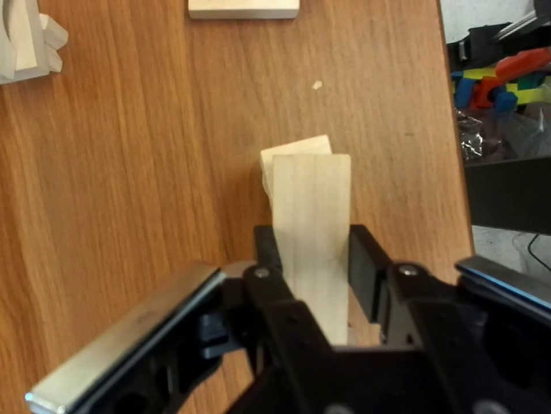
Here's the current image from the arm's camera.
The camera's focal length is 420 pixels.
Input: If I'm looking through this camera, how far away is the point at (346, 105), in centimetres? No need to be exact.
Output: I'd say 25 cm.
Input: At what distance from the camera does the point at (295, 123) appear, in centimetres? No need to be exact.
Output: Depth: 25 cm.
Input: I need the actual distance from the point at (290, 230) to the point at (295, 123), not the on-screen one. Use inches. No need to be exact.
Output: Close to 4 in.
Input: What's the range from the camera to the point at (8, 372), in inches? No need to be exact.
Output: 10 in or so.
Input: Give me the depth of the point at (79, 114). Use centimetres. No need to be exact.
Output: Estimated at 24 cm.
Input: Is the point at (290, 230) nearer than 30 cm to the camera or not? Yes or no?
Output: yes
